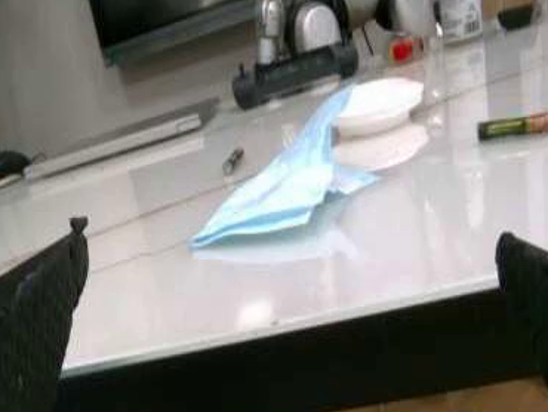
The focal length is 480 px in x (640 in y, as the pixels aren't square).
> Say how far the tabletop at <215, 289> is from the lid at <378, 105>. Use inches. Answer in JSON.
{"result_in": 9.0}
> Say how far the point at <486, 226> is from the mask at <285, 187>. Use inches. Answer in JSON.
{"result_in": 4.6}
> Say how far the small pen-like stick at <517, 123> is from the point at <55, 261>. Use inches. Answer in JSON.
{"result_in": 11.7}
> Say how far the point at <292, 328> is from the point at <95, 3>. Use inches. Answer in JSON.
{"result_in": 98.7}
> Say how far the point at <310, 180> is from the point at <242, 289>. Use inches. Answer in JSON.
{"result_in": 3.2}
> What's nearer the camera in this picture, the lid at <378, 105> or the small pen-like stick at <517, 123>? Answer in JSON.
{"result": "small pen-like stick"}
